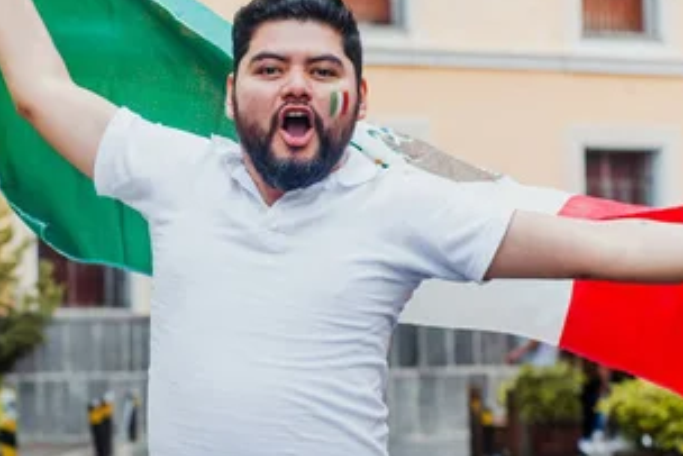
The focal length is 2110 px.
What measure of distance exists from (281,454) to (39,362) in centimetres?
2380

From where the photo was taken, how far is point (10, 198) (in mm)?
4564

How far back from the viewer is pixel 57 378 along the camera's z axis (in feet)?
88.6

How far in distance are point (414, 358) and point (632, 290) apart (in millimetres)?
23786

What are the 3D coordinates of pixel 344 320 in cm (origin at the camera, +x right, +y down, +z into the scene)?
(1, 15, 353)

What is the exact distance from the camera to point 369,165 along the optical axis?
12.1ft

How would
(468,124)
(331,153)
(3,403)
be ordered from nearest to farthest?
(331,153), (3,403), (468,124)

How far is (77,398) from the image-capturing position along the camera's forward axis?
2704 cm

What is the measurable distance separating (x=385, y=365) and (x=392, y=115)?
25187 mm

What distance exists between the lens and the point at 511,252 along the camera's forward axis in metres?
3.57

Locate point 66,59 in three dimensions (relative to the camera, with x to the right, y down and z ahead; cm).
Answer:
(-60, -37, 459)

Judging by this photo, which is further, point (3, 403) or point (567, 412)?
point (567, 412)

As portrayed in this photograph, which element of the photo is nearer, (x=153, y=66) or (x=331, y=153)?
(x=331, y=153)

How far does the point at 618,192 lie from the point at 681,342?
86.5ft

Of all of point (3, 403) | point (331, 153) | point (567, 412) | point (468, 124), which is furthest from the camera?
point (468, 124)

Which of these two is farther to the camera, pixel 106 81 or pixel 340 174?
pixel 106 81

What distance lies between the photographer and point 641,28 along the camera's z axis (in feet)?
99.8

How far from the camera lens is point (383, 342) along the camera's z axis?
11.9 ft

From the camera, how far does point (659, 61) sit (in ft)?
98.3

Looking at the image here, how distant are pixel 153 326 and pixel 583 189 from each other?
2688 centimetres

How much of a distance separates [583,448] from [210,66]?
17.1 metres

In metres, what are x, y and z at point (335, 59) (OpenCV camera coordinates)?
(-0.01, -0.28, 3.54)

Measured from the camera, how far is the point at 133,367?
89.2 feet
